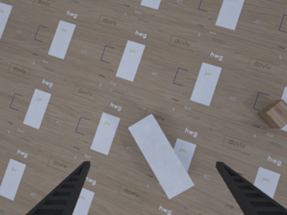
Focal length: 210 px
Q1. what depth is the cube at (277,114) at
Give it in centimetres.
A1. 36.9 cm

Q2. Estimate the true distance between the block at (160,156) and the cube at (277,114). Give it in centimetres.
A2. 21.0 cm

Q3. Range to the block at (160,156)? Give it in centimetres.
A3. 34.6 cm

